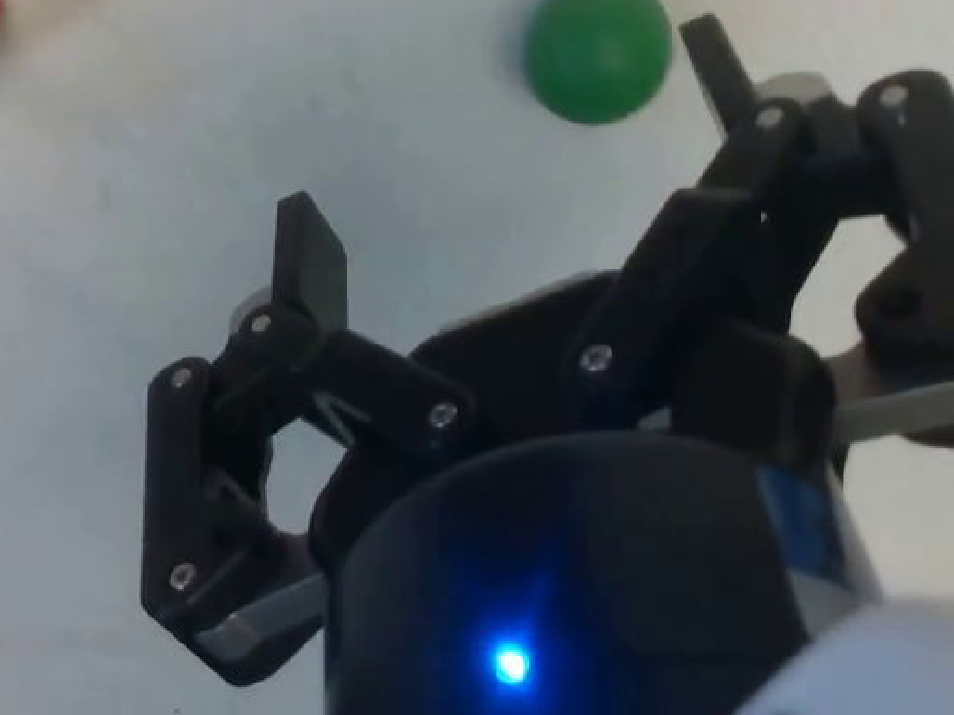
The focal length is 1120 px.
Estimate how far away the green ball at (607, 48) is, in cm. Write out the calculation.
Real size ≈ 4.1 cm
Endpoints: (526, 48), (670, 48)
Apparent size = 670 - 526 = 144 px
Distance = focal length · real size / apparent size = 1120 · 4.1 / 144 = 31.9 cm
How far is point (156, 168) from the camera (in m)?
0.387
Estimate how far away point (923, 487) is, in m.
0.514
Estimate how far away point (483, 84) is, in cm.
36.4
